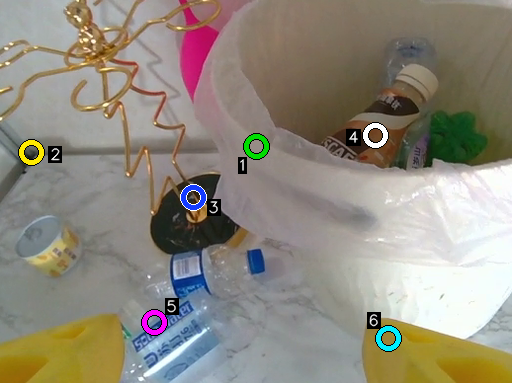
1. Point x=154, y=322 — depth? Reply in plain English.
The range from the camera to point x=154, y=322 is 17.0 in.
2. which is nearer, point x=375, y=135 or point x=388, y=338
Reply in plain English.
Out of point x=375, y=135 and point x=388, y=338, closest to the camera is point x=388, y=338.
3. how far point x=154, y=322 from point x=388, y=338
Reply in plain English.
The 3D distance between point x=154, y=322 and point x=388, y=338 comes to 15.6 in.
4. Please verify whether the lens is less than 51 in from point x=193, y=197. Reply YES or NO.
YES
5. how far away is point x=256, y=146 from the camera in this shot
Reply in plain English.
The distance from the camera to point x=256, y=146 is 8.4 in.
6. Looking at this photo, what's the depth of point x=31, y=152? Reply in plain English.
In camera coordinates, point x=31, y=152 has a depth of 33.4 in.
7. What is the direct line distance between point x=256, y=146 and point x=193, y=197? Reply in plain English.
The 3D distance between point x=256, y=146 and point x=193, y=197 comes to 15.3 in.
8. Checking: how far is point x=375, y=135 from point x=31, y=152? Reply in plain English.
A string stretched from point x=375, y=135 to point x=31, y=152 would measure 31.7 in.
